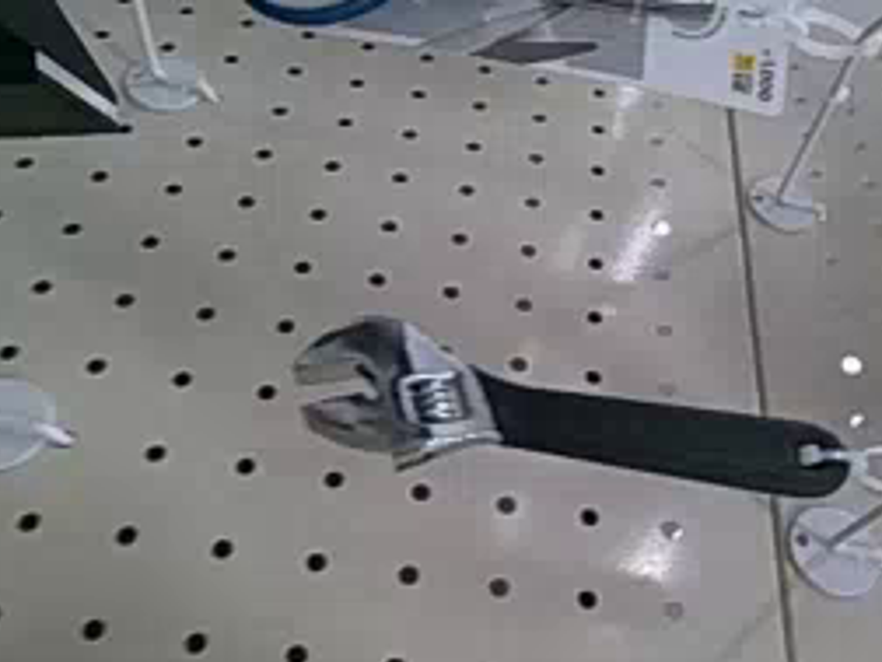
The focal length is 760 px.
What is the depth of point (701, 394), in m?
0.293
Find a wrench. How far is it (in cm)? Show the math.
Position in the image: (432, 411)
Endpoints: (294, 367), (806, 496)
Apparent size = √((806 − 294)² + (496 − 367)²) = 528 px
Actual size ≈ 14.1 cm
Distance from the camera = focal length × actual size ÷ apparent size = 760 × 14.1 ÷ 528 = 20.3 cm
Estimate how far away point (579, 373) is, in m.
0.288
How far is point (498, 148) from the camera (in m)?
0.344
